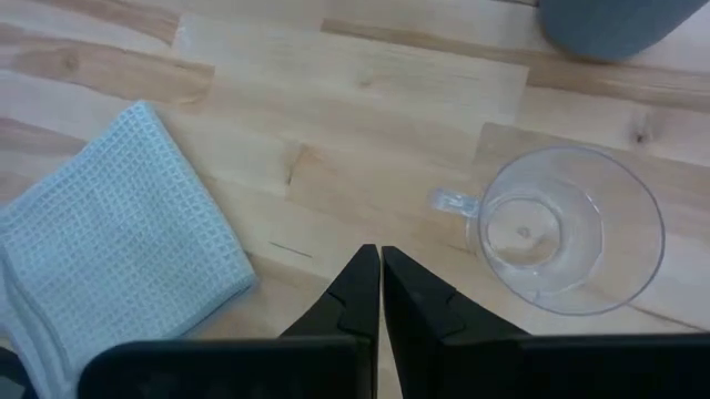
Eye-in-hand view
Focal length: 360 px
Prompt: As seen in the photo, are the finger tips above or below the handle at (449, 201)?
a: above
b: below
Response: b

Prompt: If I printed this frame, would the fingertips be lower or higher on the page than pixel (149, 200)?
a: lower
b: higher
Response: a

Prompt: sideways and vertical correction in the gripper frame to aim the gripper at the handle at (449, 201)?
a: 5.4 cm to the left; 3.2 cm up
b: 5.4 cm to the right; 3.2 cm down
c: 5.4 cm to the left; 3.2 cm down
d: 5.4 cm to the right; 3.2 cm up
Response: b

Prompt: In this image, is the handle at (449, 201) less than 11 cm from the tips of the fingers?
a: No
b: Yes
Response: a

